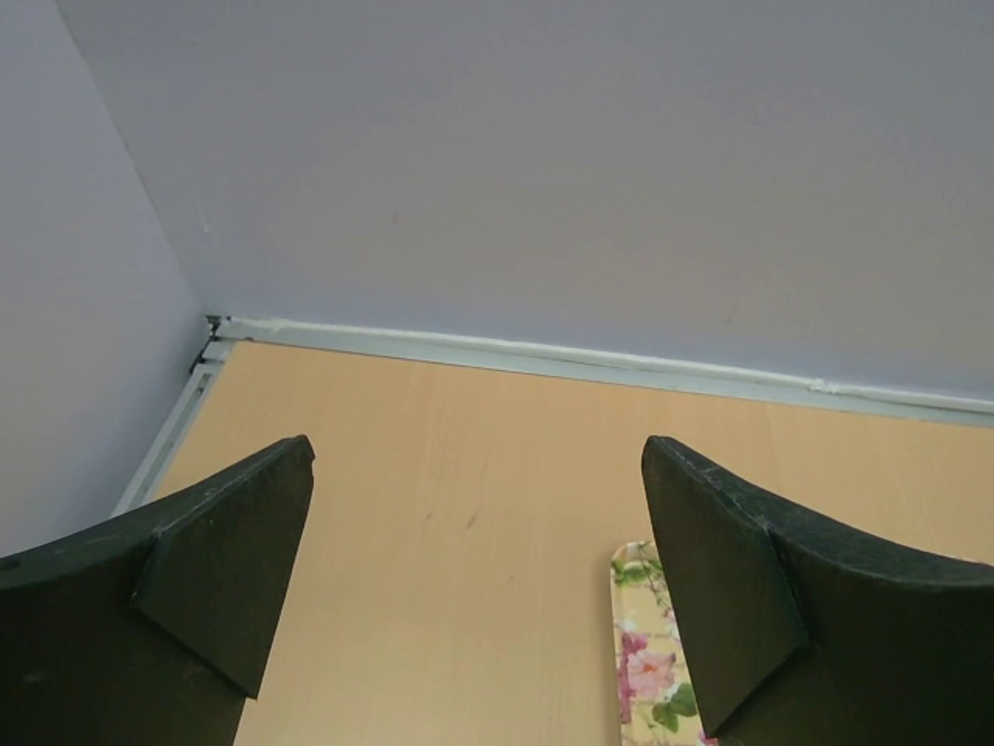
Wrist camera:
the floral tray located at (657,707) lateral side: right
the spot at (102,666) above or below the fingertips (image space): below
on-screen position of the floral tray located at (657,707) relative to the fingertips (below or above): below
